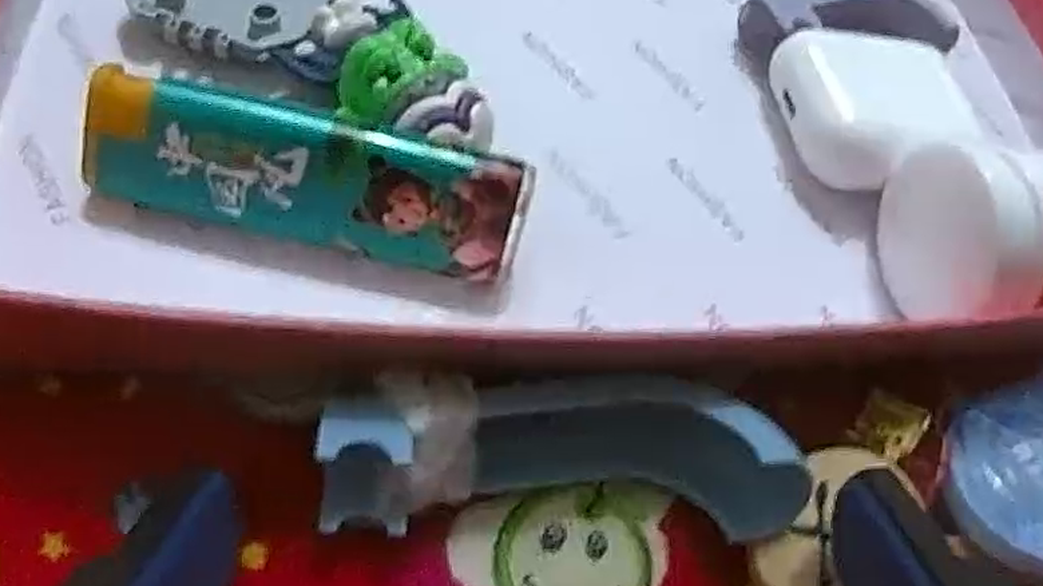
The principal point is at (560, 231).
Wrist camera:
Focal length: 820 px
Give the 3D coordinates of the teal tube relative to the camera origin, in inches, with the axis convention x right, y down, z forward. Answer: -1.5, -0.5, 5.3
